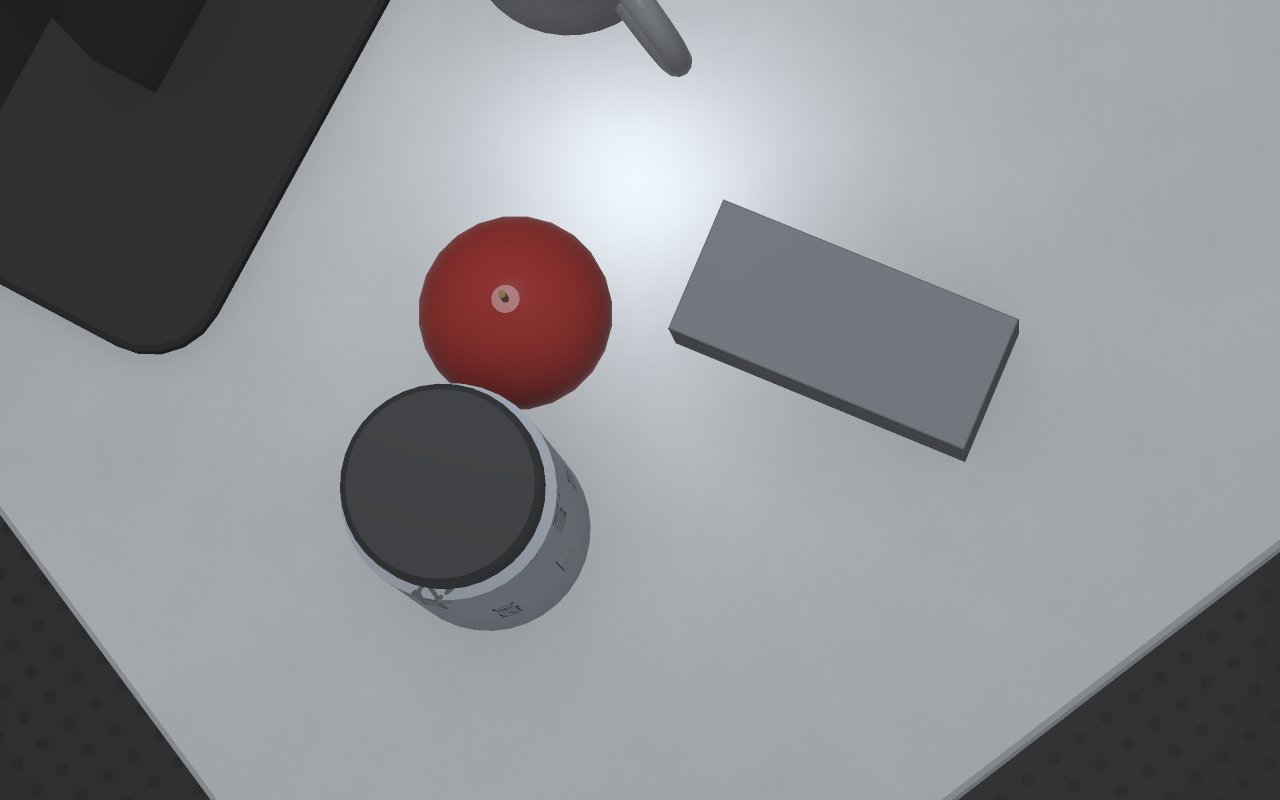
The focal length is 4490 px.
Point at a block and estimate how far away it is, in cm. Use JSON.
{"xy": [844, 330], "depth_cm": 148.2}
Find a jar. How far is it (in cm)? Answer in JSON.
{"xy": [464, 506], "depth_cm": 138.0}
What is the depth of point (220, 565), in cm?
152.3
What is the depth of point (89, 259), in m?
1.532
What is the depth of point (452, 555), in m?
1.379
